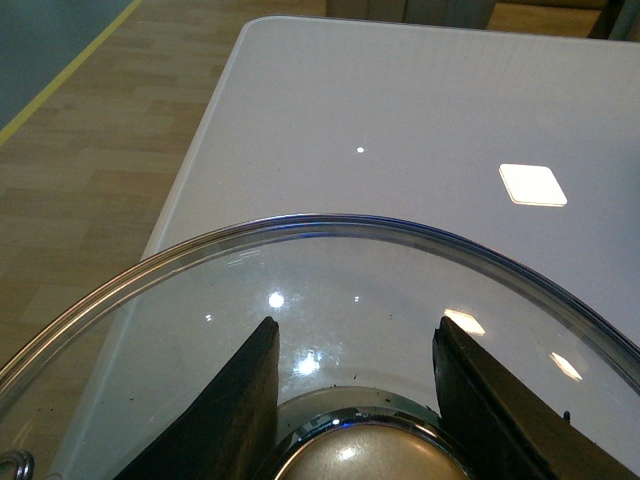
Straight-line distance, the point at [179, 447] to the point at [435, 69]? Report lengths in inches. 18.9
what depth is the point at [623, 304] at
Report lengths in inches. 9.8
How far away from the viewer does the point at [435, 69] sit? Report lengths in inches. 17.8
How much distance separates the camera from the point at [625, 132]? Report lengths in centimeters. 38.5
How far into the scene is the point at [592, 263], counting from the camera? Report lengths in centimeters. 27.1
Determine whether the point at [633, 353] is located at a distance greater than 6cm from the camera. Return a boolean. true
